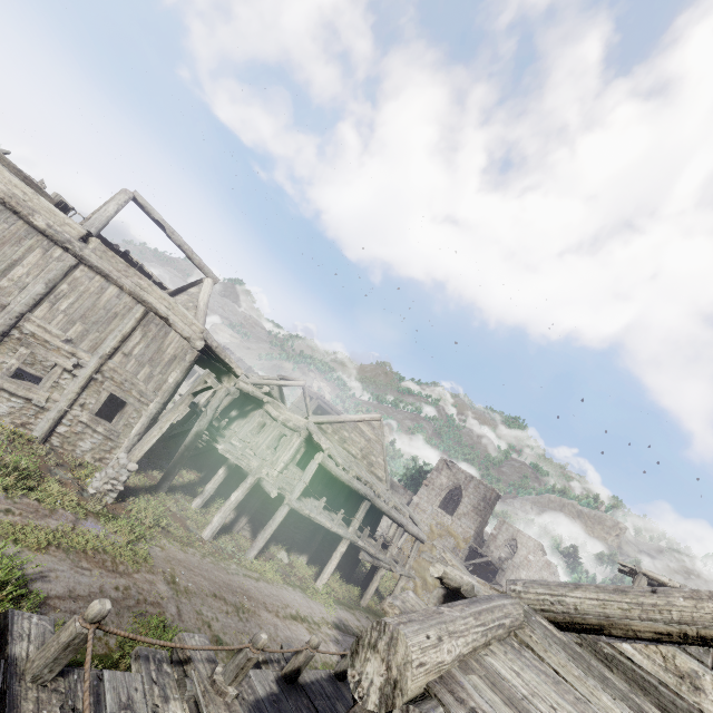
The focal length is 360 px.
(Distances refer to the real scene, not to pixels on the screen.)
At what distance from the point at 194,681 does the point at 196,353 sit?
10942mm

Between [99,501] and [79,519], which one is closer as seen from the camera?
[79,519]

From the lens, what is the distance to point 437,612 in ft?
8.71

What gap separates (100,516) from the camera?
31.9 ft

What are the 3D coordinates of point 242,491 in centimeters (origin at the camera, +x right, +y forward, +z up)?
(-447, 1395, -530)

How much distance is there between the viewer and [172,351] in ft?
43.3

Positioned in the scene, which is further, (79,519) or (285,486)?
(285,486)

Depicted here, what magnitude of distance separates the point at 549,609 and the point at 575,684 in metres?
0.76

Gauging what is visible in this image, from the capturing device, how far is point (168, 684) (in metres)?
4.39

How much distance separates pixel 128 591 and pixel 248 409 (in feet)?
48.8

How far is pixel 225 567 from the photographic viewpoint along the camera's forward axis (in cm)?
1217

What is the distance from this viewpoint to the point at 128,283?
39.1ft

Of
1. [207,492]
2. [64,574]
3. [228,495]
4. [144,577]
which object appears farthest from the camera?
[228,495]

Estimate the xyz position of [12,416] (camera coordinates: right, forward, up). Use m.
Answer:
(-10.14, 10.52, -1.76)

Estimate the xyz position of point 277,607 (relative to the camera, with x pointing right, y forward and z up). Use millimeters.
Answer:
(-2664, 12094, -8522)

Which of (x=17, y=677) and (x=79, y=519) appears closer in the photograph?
(x=17, y=677)

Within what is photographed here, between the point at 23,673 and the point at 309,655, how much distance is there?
3831mm

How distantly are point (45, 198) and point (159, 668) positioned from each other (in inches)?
492

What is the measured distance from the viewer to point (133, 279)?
12.0 m

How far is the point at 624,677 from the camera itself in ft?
10.9

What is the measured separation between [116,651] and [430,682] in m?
7.28

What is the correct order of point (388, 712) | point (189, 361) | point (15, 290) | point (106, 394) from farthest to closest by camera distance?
point (189, 361) → point (106, 394) → point (15, 290) → point (388, 712)

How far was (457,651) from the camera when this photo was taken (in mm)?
2459
